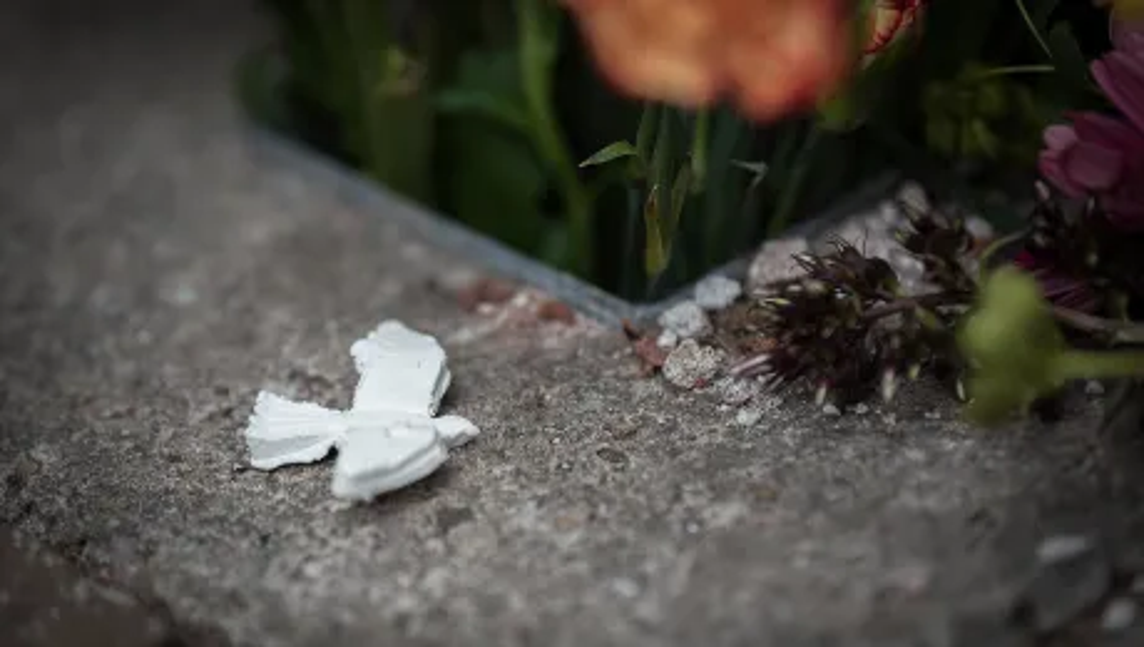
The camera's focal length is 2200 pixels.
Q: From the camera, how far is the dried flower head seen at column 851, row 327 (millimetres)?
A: Around 487 millimetres.
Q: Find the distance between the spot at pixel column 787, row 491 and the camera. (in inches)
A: Around 18.7 inches.
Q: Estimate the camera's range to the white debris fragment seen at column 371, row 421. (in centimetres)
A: Around 50.2 centimetres.
